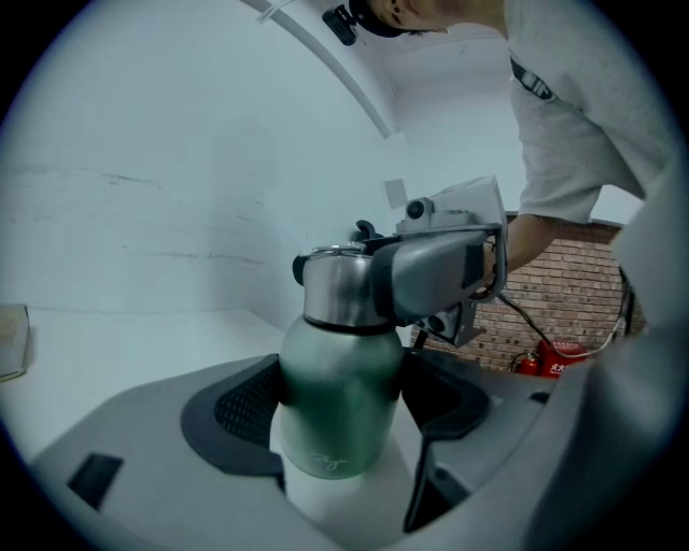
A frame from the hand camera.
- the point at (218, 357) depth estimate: 18.2 cm.
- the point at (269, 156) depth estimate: 43.9 cm.
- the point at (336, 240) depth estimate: 75.0 cm.
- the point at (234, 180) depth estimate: 36.4 cm.
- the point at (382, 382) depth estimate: 7.8 cm.
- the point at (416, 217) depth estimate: 14.7 cm.
